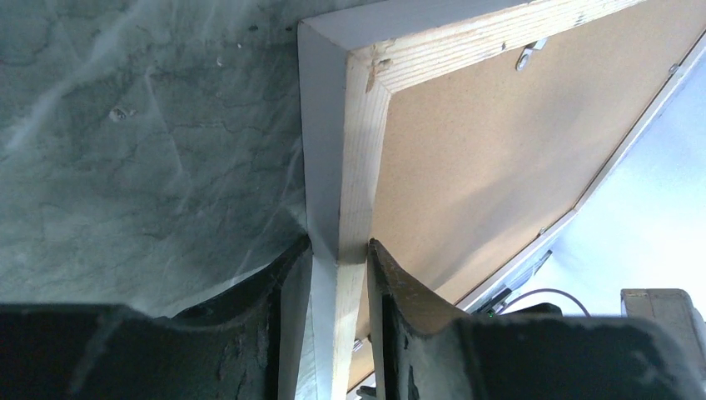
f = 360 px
**Which is more close to camera, the spot at column 676, row 372 or the spot at column 695, row 251?
(A) the spot at column 676, row 372 (B) the spot at column 695, row 251**
A

**In the actual world, the spot at column 645, row 207 is how far from the spot at column 73, row 116?
(A) 1234 mm (B) 847 mm**
B

**Which lies at a shorter distance from the camera: the spot at column 73, row 116 or the spot at column 214, row 187?
(A) the spot at column 214, row 187 (B) the spot at column 73, row 116**
B

**Please tell me the depth of the spot at column 34, row 327 as seen from the camera.
(A) 33 mm (B) 12 mm (C) 20 mm**
A

